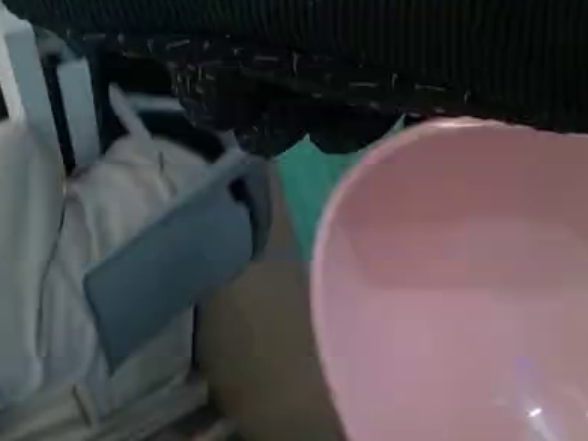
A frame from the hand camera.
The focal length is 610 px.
Which would the camera see as farther away: the bowl @ (545, 349) or the seated person @ (20, 274)?
Answer:
The seated person
Estimate depth: the surface at (456, 240).
Answer:
21.5 centimetres
The surface at (214, 280) vs the surface at (402, 307): is the first one farther from the camera?
Answer:
Yes
